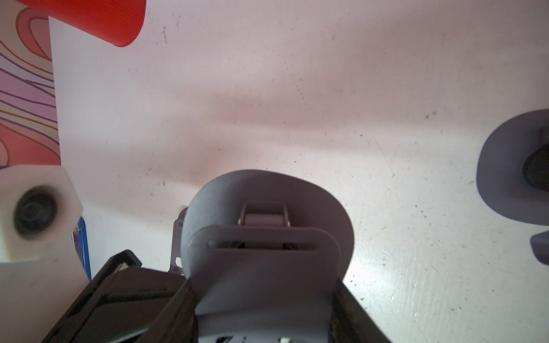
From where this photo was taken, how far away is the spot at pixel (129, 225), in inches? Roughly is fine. 14 inches
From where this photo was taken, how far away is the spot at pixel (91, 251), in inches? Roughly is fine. 16 inches
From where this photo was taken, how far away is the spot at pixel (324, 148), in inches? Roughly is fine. 8 inches
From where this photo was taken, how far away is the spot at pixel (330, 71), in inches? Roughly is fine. 8 inches
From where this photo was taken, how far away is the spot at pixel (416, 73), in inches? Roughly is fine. 7 inches
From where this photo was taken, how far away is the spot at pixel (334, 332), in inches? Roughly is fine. 3 inches
